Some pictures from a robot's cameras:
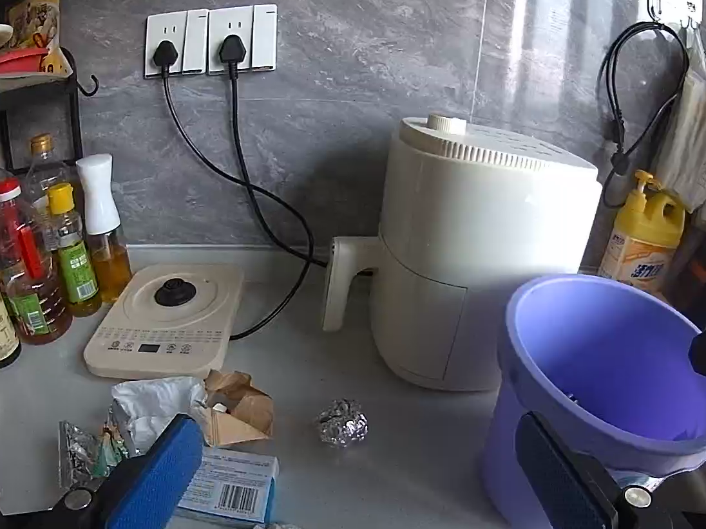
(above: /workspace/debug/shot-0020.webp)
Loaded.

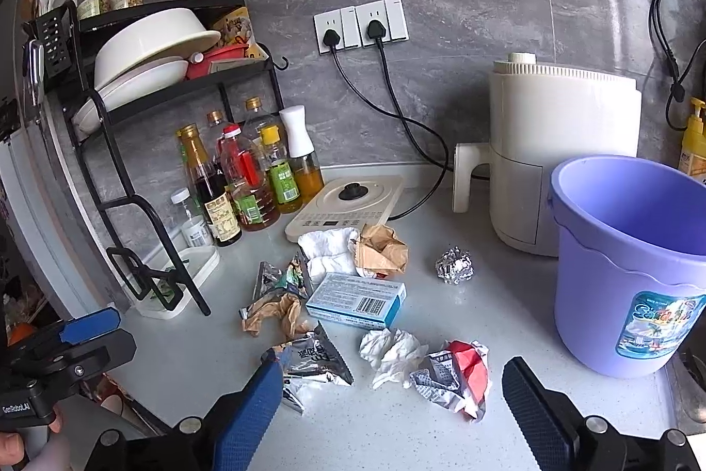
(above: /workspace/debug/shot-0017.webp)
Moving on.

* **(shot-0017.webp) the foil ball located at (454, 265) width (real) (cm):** 5
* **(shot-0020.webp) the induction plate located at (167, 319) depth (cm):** 44
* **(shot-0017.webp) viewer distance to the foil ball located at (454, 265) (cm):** 37
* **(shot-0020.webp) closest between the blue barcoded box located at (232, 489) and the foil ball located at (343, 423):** blue barcoded box
